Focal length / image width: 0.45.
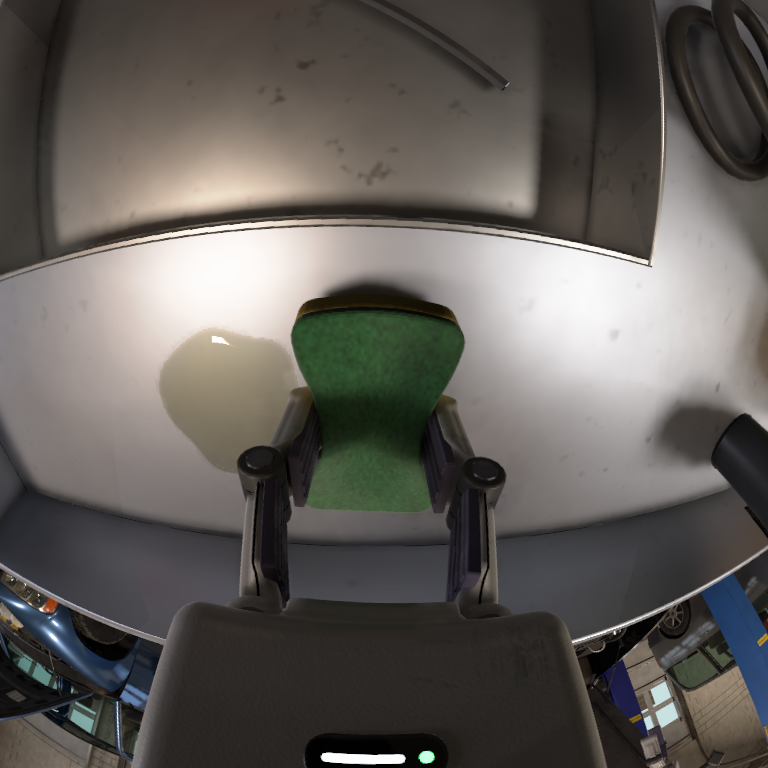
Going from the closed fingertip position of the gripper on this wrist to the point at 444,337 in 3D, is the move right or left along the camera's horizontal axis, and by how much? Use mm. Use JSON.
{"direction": "right", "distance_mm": 25}

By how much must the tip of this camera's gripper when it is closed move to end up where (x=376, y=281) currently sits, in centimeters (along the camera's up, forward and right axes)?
(6.5, 1.3, 0.1)

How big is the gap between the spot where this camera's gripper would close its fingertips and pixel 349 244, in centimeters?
8.0

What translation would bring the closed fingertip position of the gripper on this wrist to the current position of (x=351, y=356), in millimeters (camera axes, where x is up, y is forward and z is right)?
(30, -15, -7)

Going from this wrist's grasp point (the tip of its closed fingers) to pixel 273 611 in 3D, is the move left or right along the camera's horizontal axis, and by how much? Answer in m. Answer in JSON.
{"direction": "left", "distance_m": 0.018}

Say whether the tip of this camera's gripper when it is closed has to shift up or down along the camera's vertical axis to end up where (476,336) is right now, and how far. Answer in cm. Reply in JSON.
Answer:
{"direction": "up", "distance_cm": 4.3}

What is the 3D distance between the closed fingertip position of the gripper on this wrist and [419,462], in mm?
23

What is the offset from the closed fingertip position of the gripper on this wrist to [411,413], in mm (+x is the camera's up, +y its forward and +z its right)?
(9, -6, 15)

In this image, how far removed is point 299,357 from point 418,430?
0.052 metres

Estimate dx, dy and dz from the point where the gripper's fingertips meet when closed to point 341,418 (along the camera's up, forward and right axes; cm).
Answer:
(0.7, -0.5, -1.1)

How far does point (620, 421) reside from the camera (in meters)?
0.192

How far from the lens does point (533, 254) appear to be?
0.469 feet

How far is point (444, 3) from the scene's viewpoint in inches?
3.21

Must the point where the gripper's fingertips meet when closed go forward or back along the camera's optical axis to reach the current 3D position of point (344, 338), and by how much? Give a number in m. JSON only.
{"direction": "back", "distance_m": 0.018}

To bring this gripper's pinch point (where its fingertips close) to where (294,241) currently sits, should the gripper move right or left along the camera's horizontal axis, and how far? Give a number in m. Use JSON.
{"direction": "left", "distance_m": 0.034}

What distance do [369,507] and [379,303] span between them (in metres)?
0.095

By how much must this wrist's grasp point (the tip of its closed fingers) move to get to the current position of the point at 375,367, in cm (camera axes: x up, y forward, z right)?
(2.6, -1.2, 0.2)

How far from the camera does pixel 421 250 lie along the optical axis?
0.466 feet

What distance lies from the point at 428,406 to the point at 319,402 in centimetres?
4.0

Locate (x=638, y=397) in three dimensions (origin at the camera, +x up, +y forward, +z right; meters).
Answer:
(-0.009, 0.184, 0.166)
